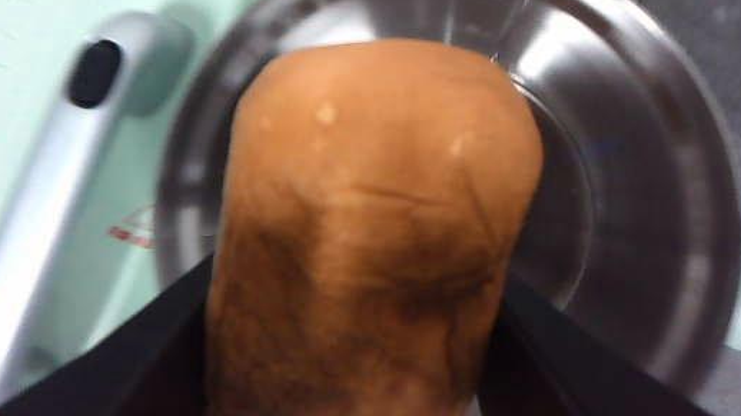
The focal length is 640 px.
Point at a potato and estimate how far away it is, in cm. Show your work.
Location: (371, 236)
Endpoints: (217, 236), (503, 277)
Size in pixels = √((503 − 217)² + (277 − 236)²) = 289 px
True size ≈ 4.1 cm
Depth = focal length × true size ÷ size in pixels = 640 × 4.1 ÷ 289 = 9.1 cm
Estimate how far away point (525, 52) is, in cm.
18.3
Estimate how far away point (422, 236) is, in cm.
8.5
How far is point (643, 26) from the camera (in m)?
0.16
